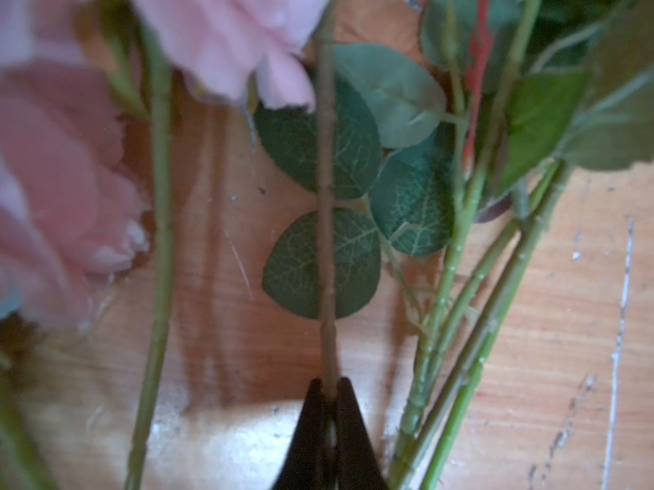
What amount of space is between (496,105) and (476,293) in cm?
6.3

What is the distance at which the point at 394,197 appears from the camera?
0.09m

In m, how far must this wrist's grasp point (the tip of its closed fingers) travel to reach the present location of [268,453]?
0.03

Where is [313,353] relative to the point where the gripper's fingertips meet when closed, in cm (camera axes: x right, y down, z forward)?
(-0.4, -1.2, 0.4)

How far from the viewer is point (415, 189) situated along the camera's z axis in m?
0.09

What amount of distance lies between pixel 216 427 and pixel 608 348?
164mm

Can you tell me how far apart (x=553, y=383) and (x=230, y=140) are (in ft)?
0.52

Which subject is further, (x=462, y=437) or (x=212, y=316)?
(x=462, y=437)

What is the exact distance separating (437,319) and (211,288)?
0.249 ft

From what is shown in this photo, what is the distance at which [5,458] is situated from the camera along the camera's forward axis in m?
0.08

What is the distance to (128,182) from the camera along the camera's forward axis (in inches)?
2.53

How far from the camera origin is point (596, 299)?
117mm

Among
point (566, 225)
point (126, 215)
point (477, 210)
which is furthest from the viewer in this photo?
point (566, 225)

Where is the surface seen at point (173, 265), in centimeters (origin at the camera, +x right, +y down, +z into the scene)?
(-5.0, 0.6, 9.0)

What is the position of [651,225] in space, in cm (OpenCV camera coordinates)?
(14.1, -0.8, 11.8)

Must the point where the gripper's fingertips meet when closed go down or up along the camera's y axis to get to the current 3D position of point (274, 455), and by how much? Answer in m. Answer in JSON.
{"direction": "down", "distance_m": 0.023}

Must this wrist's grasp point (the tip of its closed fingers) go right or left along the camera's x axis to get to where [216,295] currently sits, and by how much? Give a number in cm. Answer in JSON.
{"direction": "left", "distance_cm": 3.7}

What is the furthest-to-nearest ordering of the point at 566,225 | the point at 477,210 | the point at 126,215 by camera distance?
the point at 566,225 > the point at 477,210 > the point at 126,215

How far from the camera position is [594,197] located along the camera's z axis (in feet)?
0.37

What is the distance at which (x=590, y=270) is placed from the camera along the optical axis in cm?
11.5

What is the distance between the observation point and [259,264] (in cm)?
9.4

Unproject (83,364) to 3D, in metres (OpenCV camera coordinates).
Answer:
(-0.077, 0.036, 0.089)

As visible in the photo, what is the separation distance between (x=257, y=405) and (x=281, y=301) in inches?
1.52

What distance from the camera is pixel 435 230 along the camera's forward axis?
3.63 inches

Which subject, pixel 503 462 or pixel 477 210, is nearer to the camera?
pixel 477 210

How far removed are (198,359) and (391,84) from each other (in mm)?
109

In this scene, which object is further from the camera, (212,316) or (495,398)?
(495,398)
